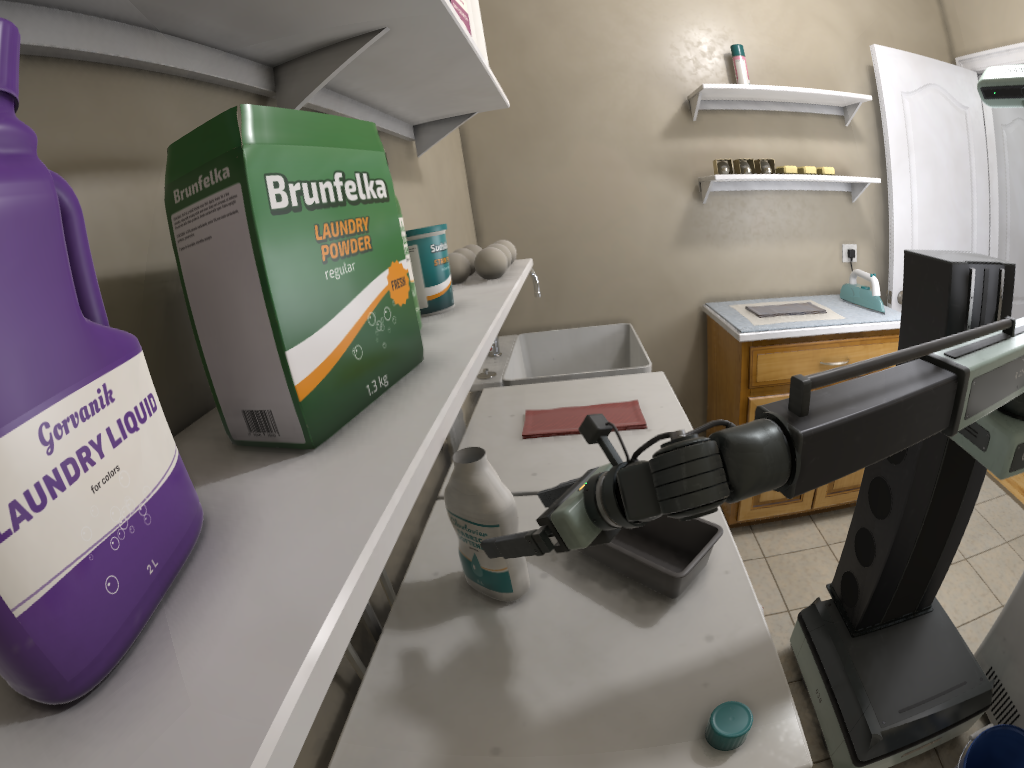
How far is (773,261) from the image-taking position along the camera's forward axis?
1.804 meters

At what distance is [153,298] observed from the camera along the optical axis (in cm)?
35.6

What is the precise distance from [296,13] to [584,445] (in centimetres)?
97.6

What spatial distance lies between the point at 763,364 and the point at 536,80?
1406 mm

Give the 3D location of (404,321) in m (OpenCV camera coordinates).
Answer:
(-0.099, -0.058, 0.429)

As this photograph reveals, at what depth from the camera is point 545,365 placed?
81.04 inches

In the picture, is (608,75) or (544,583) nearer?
(544,583)

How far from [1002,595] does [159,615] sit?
2.340m

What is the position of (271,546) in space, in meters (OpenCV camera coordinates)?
(-0.120, 0.081, 0.207)

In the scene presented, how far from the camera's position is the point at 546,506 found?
647mm

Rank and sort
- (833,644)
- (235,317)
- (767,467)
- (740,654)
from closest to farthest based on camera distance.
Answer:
(235,317)
(767,467)
(740,654)
(833,644)

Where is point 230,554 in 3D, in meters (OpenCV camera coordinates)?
(-0.143, 0.087, 0.201)

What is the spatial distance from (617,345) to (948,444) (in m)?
1.400

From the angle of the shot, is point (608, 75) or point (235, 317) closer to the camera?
point (235, 317)

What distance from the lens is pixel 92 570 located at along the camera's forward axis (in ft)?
0.414

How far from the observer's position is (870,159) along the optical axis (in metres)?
1.553

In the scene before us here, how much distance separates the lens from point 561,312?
200.1 cm

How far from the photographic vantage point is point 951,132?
4.167ft

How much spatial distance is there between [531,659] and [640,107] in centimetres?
190.2

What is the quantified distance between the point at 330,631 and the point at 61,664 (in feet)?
0.386

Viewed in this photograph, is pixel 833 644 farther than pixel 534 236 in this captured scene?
No

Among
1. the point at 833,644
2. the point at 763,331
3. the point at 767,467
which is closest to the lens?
the point at 767,467

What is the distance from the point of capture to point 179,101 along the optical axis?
362 mm
